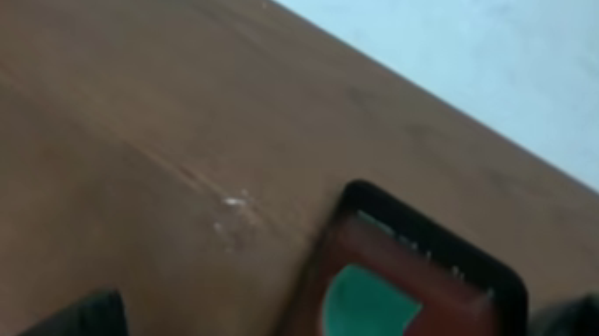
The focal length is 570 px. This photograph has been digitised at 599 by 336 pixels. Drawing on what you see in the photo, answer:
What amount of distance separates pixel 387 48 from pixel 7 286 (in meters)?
0.508

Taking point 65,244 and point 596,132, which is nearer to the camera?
point 65,244

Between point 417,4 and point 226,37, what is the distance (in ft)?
0.766

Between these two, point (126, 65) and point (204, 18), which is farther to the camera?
point (204, 18)

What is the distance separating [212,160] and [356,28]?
30.6cm

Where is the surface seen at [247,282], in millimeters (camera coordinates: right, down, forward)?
(-38, 85, 443)

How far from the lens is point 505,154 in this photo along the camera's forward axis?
71.7 cm

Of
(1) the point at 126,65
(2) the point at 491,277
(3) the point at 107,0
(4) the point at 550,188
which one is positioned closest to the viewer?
(2) the point at 491,277

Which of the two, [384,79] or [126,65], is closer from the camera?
[126,65]

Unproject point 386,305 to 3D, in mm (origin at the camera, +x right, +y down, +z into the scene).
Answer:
(72, 111, 470)

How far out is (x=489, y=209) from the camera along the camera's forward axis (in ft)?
2.043

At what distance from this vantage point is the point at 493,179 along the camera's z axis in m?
0.667

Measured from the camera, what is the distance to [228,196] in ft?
1.618

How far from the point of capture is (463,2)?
25.77 inches

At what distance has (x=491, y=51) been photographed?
681mm

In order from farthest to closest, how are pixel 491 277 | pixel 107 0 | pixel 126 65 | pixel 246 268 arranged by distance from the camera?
pixel 107 0
pixel 126 65
pixel 491 277
pixel 246 268

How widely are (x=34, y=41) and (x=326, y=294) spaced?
0.344 metres

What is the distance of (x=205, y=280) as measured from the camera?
0.431 meters

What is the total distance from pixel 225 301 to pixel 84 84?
0.235 metres

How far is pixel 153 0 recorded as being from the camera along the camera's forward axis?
63.9cm

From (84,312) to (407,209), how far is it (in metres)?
0.449

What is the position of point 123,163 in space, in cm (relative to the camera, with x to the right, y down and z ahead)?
(-14.0, -0.5, 47.3)

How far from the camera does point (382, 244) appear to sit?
1.691 feet
